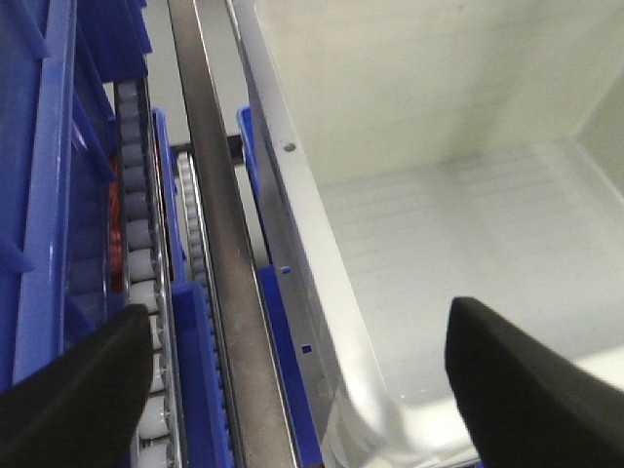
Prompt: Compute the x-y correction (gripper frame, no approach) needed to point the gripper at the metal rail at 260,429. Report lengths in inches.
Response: It's 1.1 inches left and 8.8 inches down in the gripper's frame.

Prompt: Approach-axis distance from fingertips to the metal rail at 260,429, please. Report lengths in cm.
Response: About 19.1 centimeters.

